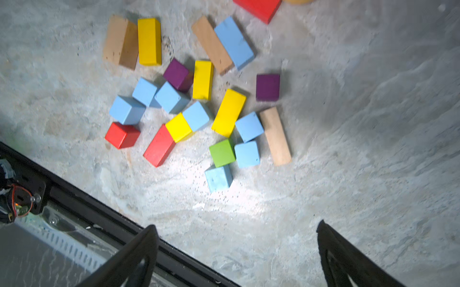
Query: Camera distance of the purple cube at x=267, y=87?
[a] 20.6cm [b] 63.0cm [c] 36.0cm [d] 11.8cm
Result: [a] 20.6cm
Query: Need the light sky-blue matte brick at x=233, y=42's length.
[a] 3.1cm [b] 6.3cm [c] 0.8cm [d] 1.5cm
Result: [b] 6.3cm
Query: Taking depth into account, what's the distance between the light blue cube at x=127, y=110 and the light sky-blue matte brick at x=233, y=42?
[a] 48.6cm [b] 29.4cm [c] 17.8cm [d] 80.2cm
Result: [c] 17.8cm
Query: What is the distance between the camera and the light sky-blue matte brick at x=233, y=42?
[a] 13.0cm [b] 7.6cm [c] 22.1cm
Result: [c] 22.1cm
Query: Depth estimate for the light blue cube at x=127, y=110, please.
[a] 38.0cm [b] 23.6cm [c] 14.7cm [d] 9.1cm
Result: [b] 23.6cm
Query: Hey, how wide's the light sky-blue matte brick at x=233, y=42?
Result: 2.8cm
